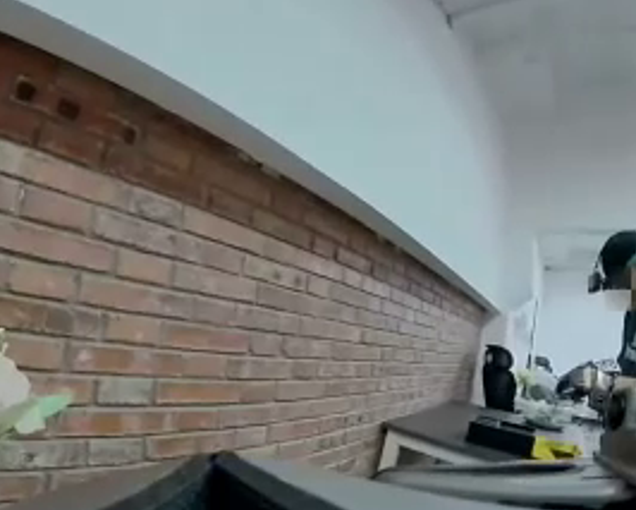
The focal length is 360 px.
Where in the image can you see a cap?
(620, 252)

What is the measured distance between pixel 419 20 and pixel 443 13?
53.8cm

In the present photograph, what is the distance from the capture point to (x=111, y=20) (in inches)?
16.21

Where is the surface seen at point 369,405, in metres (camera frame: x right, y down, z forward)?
(0.212, 0.561, 1.336)

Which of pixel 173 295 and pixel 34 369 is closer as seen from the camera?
pixel 34 369

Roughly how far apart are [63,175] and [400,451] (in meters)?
1.56

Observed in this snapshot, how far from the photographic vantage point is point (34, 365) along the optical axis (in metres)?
0.43

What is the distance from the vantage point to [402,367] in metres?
1.58

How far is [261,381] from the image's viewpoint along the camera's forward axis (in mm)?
857

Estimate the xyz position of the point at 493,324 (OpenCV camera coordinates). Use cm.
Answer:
(143.2, 53.4, 292.3)

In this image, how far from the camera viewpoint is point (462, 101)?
189.6 centimetres

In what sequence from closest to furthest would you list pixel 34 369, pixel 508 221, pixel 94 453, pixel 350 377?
pixel 34 369, pixel 94 453, pixel 350 377, pixel 508 221

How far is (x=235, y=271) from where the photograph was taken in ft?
2.59

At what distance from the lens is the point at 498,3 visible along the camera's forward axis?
174.3cm

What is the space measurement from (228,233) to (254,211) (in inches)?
3.91

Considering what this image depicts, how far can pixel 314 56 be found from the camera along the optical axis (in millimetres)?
813

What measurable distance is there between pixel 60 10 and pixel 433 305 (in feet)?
6.16
